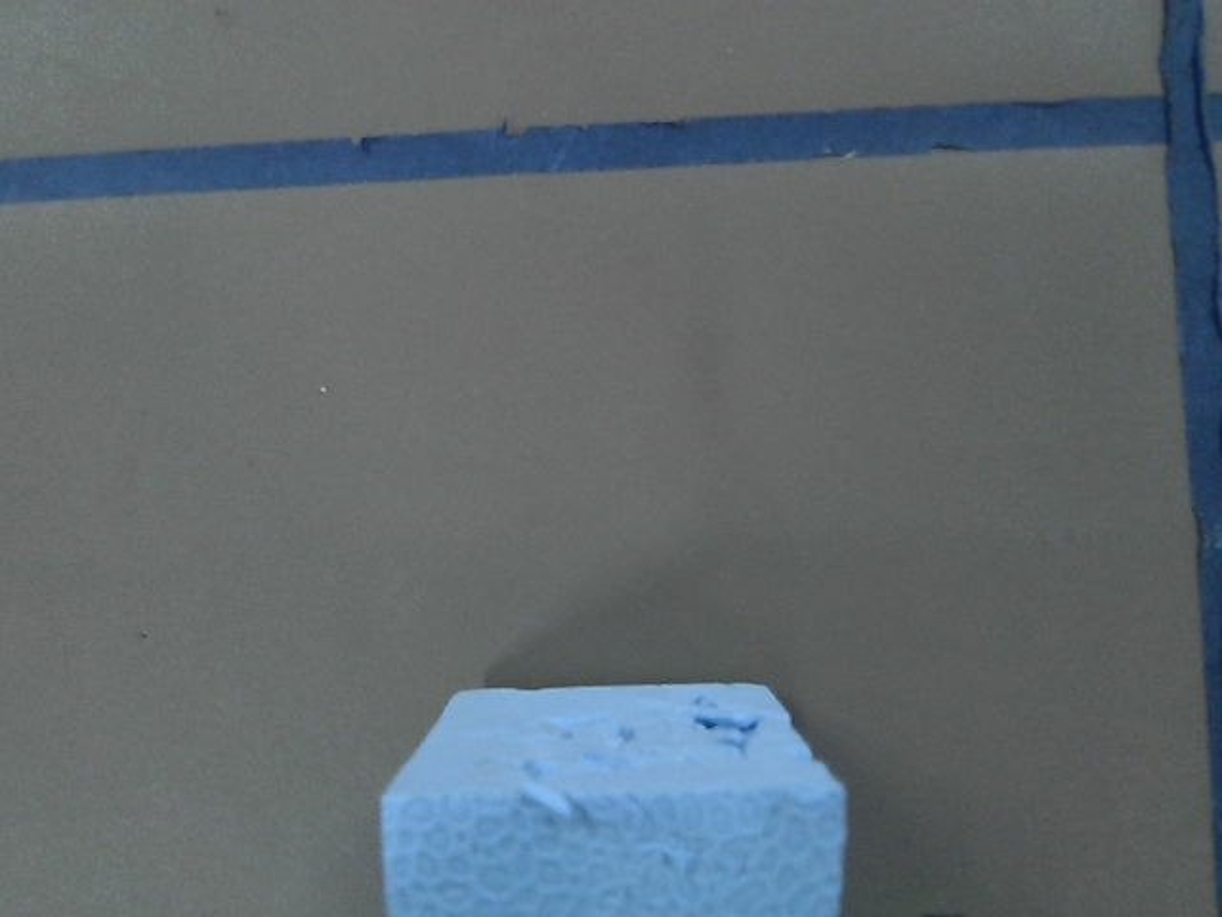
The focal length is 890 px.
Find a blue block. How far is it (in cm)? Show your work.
Position in the image: (631, 801)
Endpoints: (382, 800), (844, 800)
Size in the image = 844 - 382 = 462 px
Physical size ≈ 6.1 cm
Depth = focal length * physical size / size in the image = 890 * 6.1 / 462 = 11.8 cm
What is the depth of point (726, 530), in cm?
17.9
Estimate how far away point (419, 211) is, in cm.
18.7
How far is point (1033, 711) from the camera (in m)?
0.174
